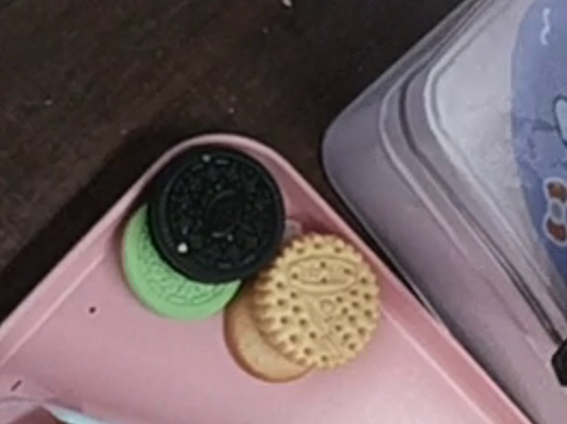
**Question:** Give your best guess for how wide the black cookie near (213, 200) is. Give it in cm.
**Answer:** Around 4.6 cm, I'd say.

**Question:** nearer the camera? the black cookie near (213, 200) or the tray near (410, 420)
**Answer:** Should be the black cookie.

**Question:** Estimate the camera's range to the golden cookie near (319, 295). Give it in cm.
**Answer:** Its depth is about 25.1 cm.

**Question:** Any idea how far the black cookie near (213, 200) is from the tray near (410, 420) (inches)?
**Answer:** I'd say 4.7 in.

